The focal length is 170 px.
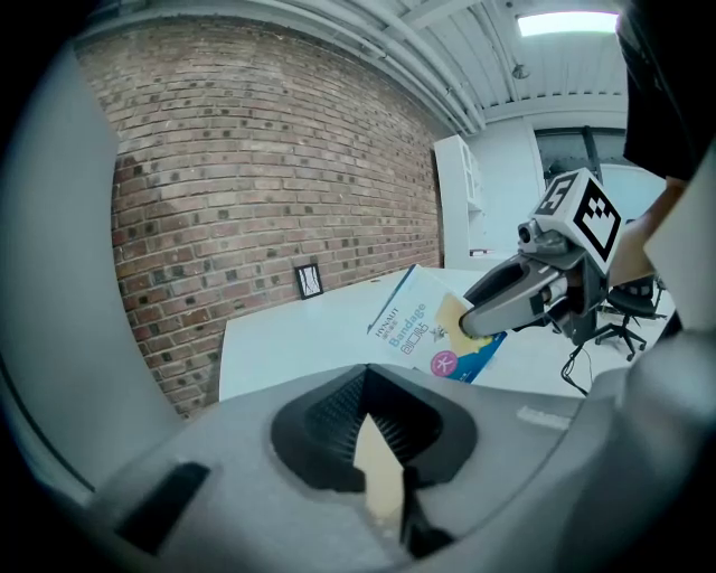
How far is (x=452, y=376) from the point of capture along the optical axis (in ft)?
0.514

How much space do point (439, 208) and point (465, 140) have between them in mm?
1536

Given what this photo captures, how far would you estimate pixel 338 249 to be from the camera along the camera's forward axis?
87.5 centimetres

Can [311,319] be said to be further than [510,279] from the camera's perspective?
Yes

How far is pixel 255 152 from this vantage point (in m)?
0.533

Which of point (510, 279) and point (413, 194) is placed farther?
point (413, 194)

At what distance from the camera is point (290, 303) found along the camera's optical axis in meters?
0.720

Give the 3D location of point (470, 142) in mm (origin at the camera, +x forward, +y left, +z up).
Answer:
(1745, -1556, 2054)

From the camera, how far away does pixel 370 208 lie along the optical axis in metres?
0.981

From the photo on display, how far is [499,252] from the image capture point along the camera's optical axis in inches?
63.49

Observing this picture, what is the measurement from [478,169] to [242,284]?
2.550 m

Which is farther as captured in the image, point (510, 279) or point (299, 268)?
point (299, 268)

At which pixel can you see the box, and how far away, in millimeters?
(416, 323), 160 millimeters

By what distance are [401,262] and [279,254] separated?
85.1cm

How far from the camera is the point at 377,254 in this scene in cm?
106.3

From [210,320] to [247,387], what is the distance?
1.552 ft

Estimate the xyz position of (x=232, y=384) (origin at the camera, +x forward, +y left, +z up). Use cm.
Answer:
(25.6, 25.7, -19.7)

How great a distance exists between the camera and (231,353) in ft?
1.184
